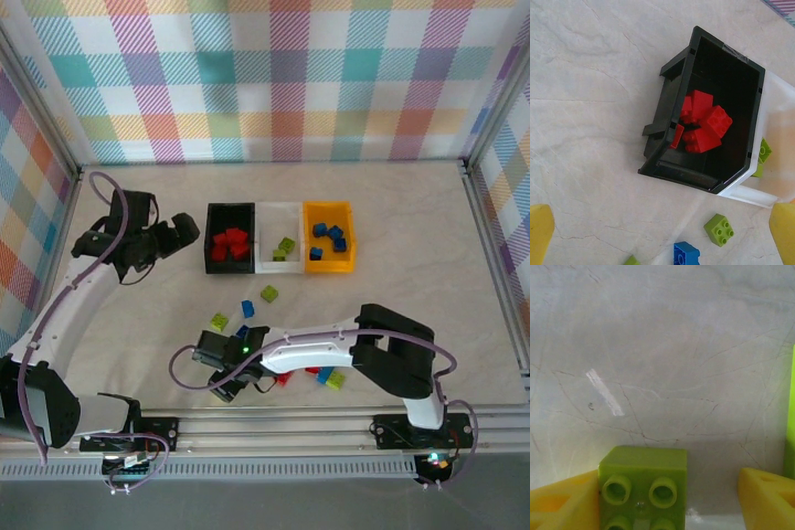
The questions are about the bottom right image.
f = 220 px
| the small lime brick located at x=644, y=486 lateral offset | left 1.1 centimeters |
